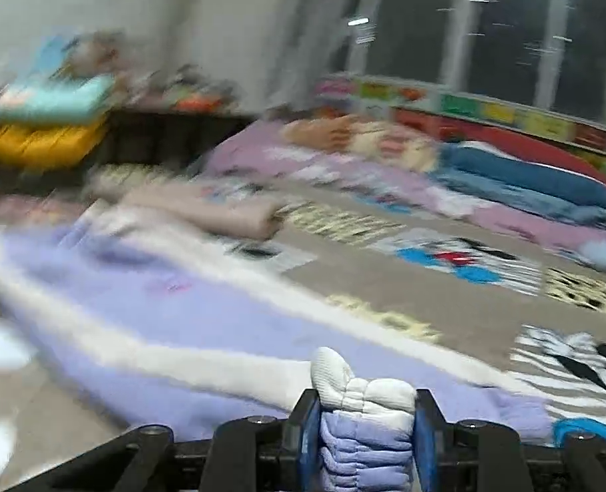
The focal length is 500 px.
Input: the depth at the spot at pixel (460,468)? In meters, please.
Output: Roughly 0.085 meters.
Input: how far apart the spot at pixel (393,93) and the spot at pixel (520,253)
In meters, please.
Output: It's about 1.070 meters.
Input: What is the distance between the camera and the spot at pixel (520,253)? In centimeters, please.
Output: Looks like 101.3 centimeters.
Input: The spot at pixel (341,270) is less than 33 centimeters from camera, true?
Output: no
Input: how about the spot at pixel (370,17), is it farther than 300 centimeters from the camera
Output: no
